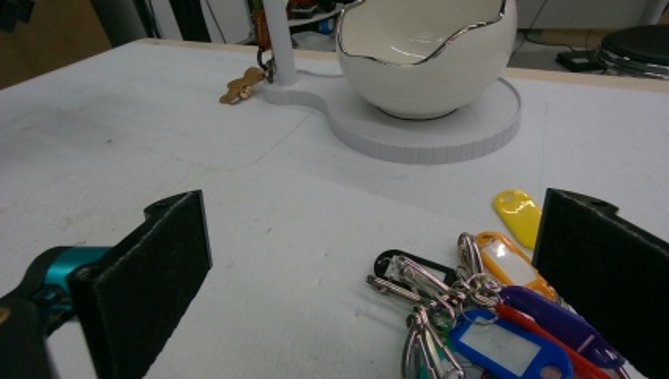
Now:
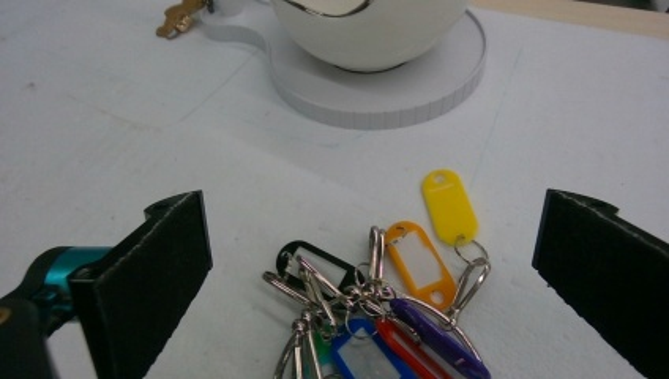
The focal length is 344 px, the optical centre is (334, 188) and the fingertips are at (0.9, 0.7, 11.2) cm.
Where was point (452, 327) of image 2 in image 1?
[568, 310]
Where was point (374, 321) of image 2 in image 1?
[490, 309]
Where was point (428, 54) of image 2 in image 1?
[472, 105]
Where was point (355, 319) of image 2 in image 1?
[469, 311]
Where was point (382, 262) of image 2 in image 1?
[481, 261]
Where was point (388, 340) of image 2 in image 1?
[516, 319]
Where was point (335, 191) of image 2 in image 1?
[413, 212]
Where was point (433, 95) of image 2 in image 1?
[485, 133]
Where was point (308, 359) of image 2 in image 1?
[435, 345]
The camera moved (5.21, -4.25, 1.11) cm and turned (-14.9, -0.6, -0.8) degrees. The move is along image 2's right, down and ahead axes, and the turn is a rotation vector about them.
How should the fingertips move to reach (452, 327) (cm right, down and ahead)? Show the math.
In image 1: (568, 310)
Lens distortion: small
Without the rotation = (568, 310) rotated by (14.9, 0.6, 0.8) degrees = (559, 219)
Disparity in y = 219 - 327 = -108 px
Pixels from centre = 219 - 188 = 31 px
Depth = (focal length · move down - pixels from centre · move ahead) / disparity = (344 · (-4.25) - 31 · 1.11) / (-108) = (-1462 - 34.41) / (-108) = -1496.41 / (-108) = 13.9 cm
Right of the camera = (x - centre x) · depth / focal length = (452 - 334) · 13.9 / 344 = 4.8 cm
Down from the camera = (y - centre y) · depth / focal length = (327 - 188) · 13.9 / 344 = 5.6 cm
Offset = (right, down, depth) - fingertips = (4.8, 5.6, 13.9) - (0.9, 0.7, 11.2) = (3.9, 4.9, 2.7) cm
Between the fingers? no
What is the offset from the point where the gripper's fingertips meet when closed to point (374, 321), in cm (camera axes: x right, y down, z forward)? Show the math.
In image 1: (490, 309)
Lens distortion: small
Without the rotation = (490, 309) rotated by (14.9, 0.6, 0.8) degrees = (485, 217)
Disparity in x = 485 - 374 = 111 px
Pixels from centre = 485 - 334 = 151 px
Depth = (focal length · move right - pixels from centre · move ahead) / disparity = (344 · 5.21 - 151 · 1.11) / 111 = (1792.24 - 167.61) / 111 = 1624.63 / 111 = 14.6 cm
Right of the camera = (x - centre x) · depth / focal length = (374 - 334) · 14.6 / 344 = 1.7 cm
Down from the camera = (y - centre y) · depth / focal length = (321 - 188) · 14.6 / 344 = 5.6 cm
Offset = (right, down, depth) - fingertips = (1.7, 5.6, 14.6) - (0.9, 0.7, 11.2) = (0.8, 4.9, 3.4) cm
Between the fingers? no
